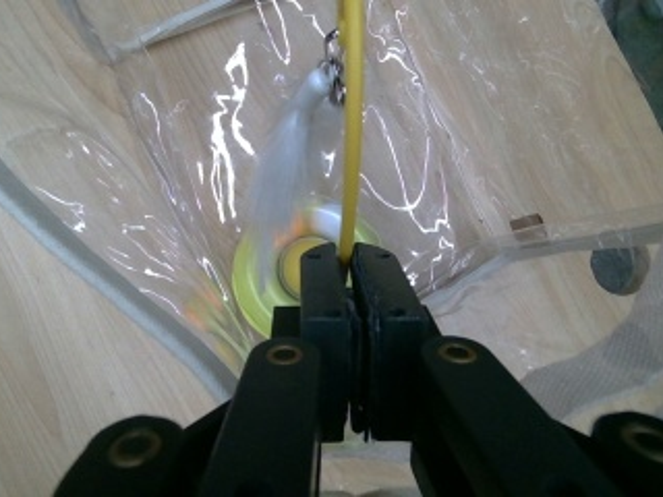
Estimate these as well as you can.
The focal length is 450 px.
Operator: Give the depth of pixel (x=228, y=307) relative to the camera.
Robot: Roughly 0.286 metres from the viewpoint.
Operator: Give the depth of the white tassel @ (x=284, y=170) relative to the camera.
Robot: Roughly 0.295 metres from the viewpoint.
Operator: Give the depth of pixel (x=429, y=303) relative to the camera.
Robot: Roughly 0.306 metres from the viewpoint.
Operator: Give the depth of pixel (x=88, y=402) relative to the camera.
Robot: Roughly 0.268 metres from the viewpoint.
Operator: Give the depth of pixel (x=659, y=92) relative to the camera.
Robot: Roughly 1.158 metres from the viewpoint.
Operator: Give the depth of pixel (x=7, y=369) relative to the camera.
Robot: Roughly 0.260 metres from the viewpoint.
